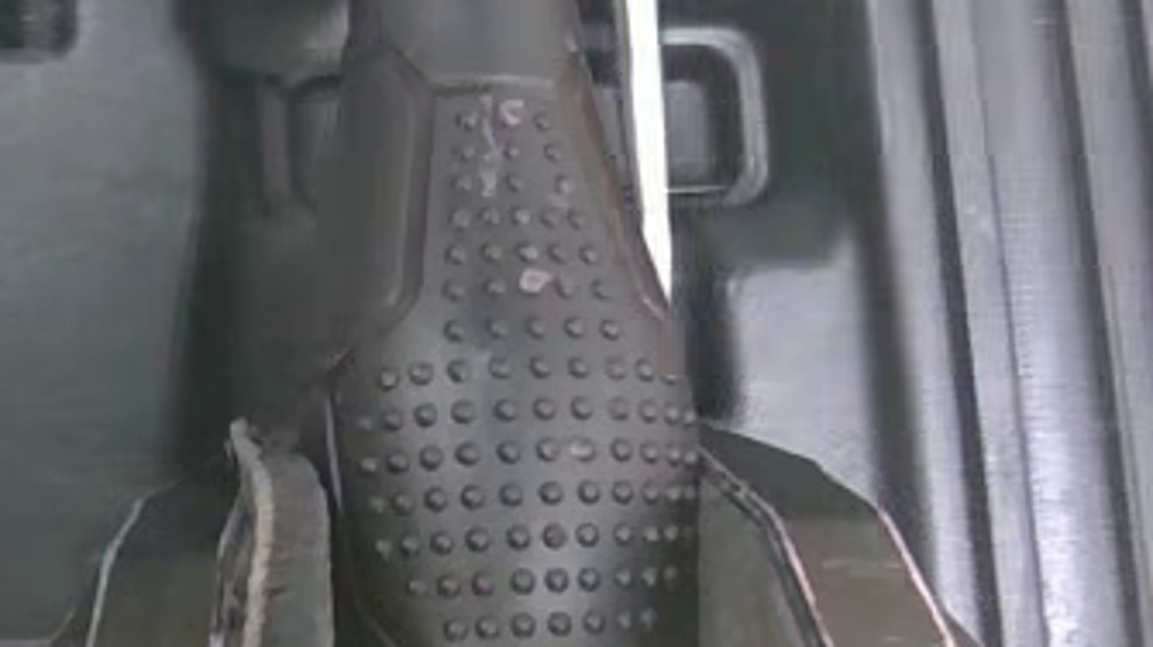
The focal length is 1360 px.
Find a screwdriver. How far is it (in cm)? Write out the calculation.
Position in the image: (507, 387)
Edge pixels: (329, 239), (638, 235)
Size in the image = sqrt((638 - 329)^2 + (239 - 235)^2) = 309 px
Physical size: about 1.9 cm
Depth = focal length * physical size / size in the image = 1360 * 1.9 / 309 = 8.4 cm
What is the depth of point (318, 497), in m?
0.076
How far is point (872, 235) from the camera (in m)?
0.115
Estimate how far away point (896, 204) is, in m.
0.113
